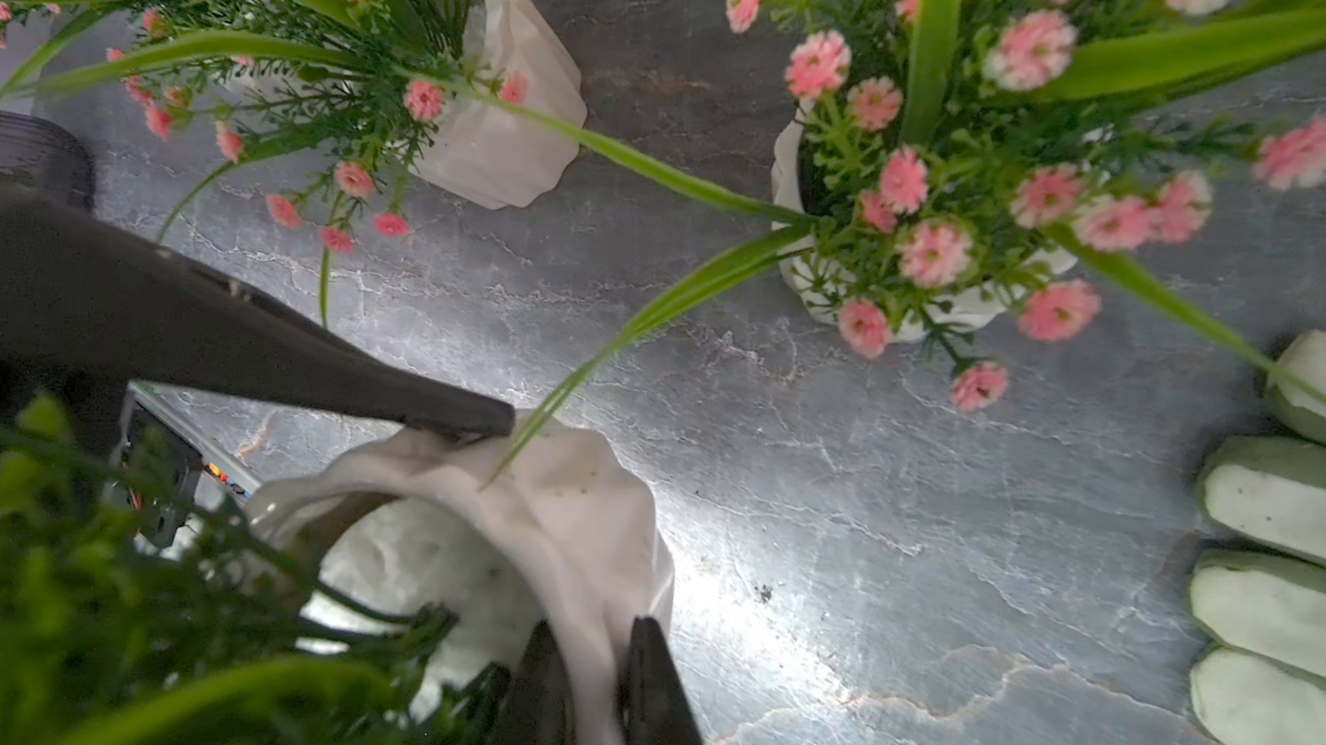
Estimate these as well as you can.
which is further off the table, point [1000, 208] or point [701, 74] It's point [1000, 208].
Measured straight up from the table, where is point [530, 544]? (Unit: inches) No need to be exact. It's 7 inches up.
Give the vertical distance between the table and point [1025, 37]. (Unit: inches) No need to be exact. Its height is 6 inches.
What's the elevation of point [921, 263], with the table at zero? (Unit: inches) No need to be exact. Its height is 6 inches.
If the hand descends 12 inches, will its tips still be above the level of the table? no
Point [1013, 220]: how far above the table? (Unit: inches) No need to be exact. It's 6 inches up.
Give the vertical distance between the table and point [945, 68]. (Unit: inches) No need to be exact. Its height is 6 inches.
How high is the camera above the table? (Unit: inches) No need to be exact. It's 10 inches up.
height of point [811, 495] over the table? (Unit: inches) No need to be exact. It's 0 inches up.
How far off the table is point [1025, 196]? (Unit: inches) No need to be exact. It's 6 inches up.
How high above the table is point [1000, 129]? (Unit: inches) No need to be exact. Its height is 6 inches.
